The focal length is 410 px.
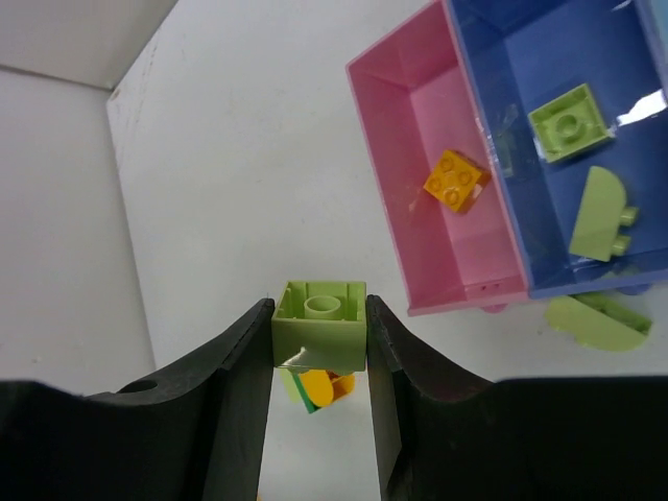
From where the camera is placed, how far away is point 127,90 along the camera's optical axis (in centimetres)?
67.3

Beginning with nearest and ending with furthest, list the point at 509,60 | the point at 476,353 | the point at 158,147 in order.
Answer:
the point at 509,60 → the point at 476,353 → the point at 158,147

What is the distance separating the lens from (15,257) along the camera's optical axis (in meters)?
0.626

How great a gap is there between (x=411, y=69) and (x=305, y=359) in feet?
0.743

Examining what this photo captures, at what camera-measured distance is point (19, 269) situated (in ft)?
2.056

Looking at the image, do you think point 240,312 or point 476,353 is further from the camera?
point 240,312

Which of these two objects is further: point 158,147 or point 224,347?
point 158,147

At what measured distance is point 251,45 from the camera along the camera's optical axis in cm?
44.3

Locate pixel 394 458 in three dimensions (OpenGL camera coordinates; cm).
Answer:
(1.1, -3.8, -7.6)

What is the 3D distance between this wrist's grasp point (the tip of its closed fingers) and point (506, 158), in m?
0.138

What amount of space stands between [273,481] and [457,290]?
14.90 inches

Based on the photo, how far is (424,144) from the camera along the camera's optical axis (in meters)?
0.311

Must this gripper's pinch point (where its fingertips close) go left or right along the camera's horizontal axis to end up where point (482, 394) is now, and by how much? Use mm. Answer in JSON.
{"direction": "right", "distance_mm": 19}

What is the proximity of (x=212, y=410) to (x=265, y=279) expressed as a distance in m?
0.406

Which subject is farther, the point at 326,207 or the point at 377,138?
the point at 326,207

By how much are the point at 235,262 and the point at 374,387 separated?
0.420 metres

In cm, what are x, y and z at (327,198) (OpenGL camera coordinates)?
(-0.8, 5.2, -39.2)

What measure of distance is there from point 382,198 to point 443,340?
0.133 m

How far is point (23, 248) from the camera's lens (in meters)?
0.636

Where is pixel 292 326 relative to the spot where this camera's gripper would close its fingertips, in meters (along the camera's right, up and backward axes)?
(-0.010, -0.006, 0.008)

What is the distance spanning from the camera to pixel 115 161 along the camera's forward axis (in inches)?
29.74

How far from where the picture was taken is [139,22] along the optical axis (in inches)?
23.27

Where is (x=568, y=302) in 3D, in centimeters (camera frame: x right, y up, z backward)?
(13.1, -2.7, -23.1)

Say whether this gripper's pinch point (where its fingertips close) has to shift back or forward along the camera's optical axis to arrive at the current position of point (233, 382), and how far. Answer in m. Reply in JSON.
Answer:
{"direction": "back", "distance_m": 0.066}

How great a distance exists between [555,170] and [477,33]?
3.71 inches

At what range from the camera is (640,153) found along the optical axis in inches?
8.75

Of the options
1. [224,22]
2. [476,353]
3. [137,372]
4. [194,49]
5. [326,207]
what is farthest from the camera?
[137,372]
